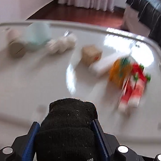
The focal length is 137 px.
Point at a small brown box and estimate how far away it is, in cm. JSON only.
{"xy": [91, 55], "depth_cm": 28.8}
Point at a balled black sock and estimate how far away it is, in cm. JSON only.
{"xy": [68, 141], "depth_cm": 8.4}
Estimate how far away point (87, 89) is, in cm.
26.1
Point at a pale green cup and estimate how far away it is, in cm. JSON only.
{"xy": [38, 37], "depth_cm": 33.2}
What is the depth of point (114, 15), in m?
1.60
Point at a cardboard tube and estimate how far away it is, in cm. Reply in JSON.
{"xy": [16, 45], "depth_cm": 29.4}
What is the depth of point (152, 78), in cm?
29.2
